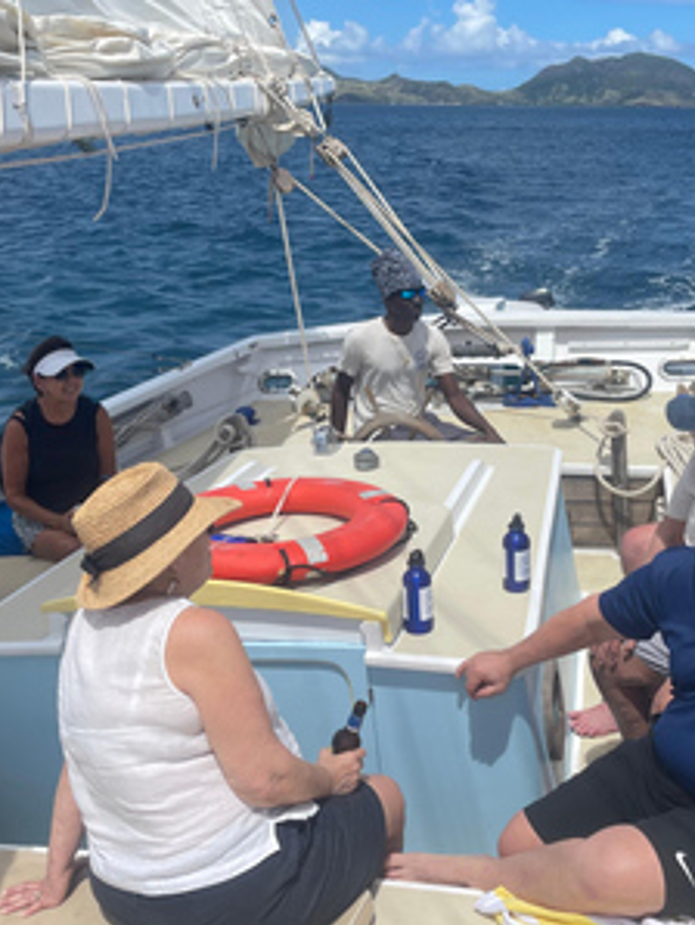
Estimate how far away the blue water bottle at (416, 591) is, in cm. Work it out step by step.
Edge pixels: (416, 548), (419, 635)
Real size ≈ 22.6 cm
Apparent size = √((419 − 416)² + (635 − 548)²) = 87 px
Focal length ≈ 1030 px
Distance = focal length × real size / apparent size = 1030 × 22.6 / 87 = 267.6 cm
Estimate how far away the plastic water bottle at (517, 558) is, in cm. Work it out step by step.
Edge pixels: (516, 512), (516, 593)
Real size ≈ 23.1 cm
Apparent size = 593 − 512 = 81 px
Distance = focal length × real size / apparent size = 1030 × 23.1 / 81 = 293.7 cm
